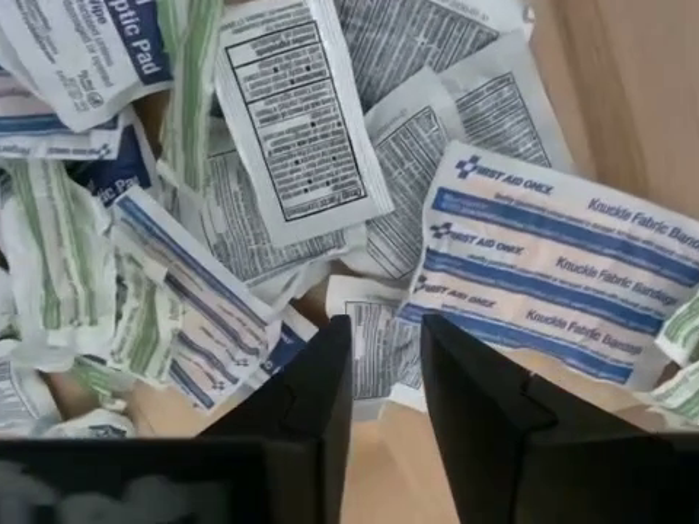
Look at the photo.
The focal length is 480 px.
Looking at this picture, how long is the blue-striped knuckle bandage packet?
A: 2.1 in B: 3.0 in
B: 3.0 in
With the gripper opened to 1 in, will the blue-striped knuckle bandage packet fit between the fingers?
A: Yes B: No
B: No
